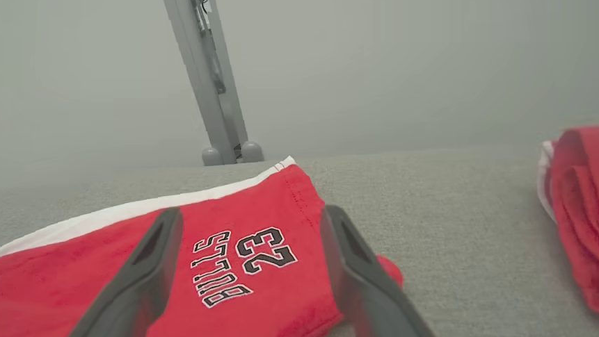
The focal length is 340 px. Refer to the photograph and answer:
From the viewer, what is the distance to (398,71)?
55.6 centimetres

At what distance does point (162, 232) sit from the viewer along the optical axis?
0.295ft

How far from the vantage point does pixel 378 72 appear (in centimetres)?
56.0

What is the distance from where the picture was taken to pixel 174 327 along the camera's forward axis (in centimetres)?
17.0

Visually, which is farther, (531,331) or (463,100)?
(463,100)

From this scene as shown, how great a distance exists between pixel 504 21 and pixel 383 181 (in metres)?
0.36

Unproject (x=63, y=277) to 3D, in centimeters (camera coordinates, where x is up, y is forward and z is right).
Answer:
(-7.3, 20.2, -15.6)

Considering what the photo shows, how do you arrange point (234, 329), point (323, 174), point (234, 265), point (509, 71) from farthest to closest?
1. point (509, 71)
2. point (323, 174)
3. point (234, 265)
4. point (234, 329)

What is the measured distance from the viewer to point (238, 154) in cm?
66.8

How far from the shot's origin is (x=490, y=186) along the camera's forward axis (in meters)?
0.27

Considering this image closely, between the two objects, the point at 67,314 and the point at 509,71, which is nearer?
the point at 67,314

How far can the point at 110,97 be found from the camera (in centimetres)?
60.2

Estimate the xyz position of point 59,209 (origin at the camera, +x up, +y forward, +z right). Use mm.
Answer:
(-43, 324, -252)

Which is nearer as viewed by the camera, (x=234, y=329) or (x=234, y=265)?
(x=234, y=329)

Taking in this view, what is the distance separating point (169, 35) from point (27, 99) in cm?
34.5

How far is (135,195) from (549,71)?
22.90 inches

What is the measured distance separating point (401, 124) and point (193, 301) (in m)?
0.50

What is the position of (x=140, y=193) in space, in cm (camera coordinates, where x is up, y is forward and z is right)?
(-2.5, 33.0, -16.3)

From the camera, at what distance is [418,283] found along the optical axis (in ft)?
0.65

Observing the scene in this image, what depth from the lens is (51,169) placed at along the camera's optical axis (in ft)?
2.30

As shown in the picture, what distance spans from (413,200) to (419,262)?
65mm

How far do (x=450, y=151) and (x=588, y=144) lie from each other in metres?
0.13

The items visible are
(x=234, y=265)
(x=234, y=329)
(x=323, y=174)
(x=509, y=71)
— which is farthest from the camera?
(x=509, y=71)
